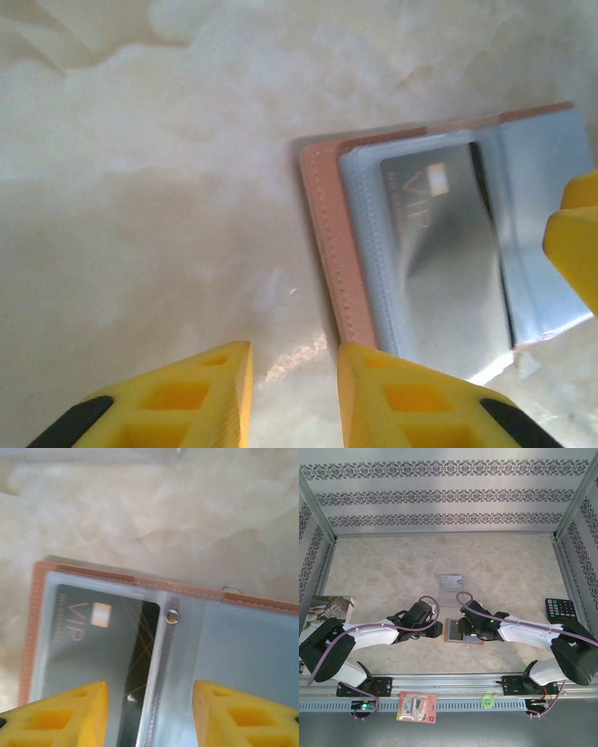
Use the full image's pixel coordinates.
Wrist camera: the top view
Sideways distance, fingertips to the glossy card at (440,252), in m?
0.052m right

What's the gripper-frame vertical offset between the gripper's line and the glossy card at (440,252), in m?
0.005m up

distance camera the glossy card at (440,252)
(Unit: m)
Around 0.133m

